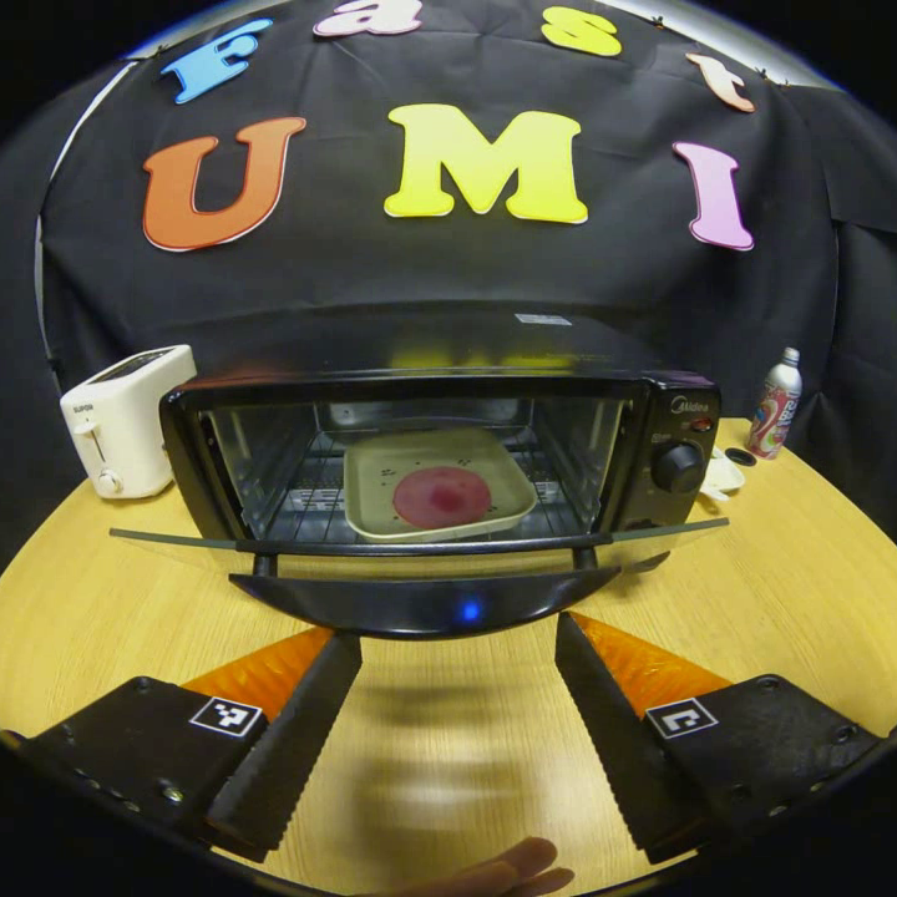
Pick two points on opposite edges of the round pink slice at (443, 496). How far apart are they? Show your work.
Physical span ≈ 7.0 cm
Edge pixels: (393, 503), (489, 490)
Span in pixels = sqrt((489 - 393)^2 + (503 - 490)^2) = 97 px
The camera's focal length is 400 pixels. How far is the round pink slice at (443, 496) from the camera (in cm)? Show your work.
Distance from the camera = focal length * physical span / span in pixels = 400 * 7.0 / 97 = 28.9 cm
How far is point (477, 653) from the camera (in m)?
0.226
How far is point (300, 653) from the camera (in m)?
0.106
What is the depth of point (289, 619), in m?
0.239
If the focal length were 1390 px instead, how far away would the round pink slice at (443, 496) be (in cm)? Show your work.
Distance from the camera = focal length * physical span / span in pixels = 1390 * 7.0 / 97 = 100.3 cm
